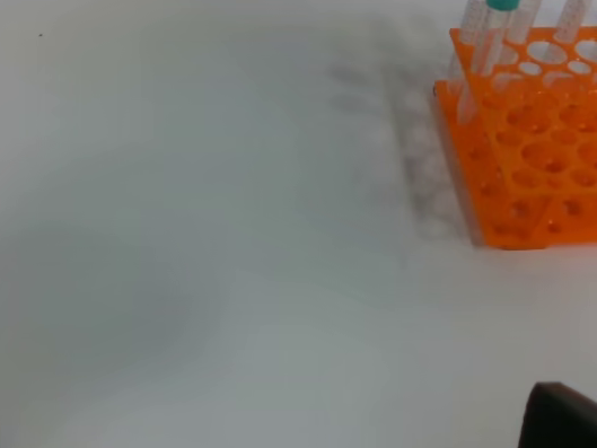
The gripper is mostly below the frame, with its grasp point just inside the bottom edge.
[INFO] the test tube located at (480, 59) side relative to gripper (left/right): right
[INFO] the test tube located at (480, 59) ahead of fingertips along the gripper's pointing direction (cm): 34.6
